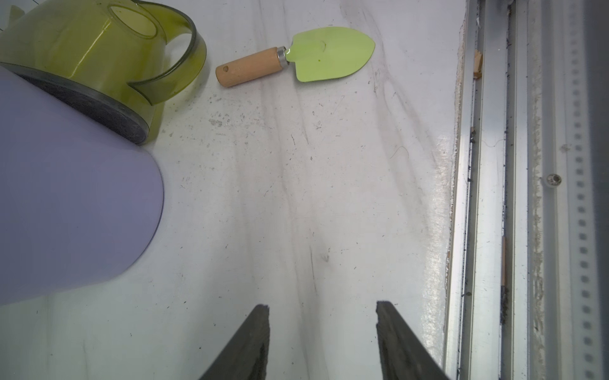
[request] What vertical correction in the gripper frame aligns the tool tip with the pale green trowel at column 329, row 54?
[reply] 10.8 centimetres up
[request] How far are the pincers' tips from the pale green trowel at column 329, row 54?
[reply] 24.2 centimetres
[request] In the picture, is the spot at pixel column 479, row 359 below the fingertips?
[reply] yes
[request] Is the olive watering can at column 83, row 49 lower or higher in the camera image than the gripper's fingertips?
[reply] higher
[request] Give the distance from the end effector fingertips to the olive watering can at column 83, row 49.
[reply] 27.9 centimetres
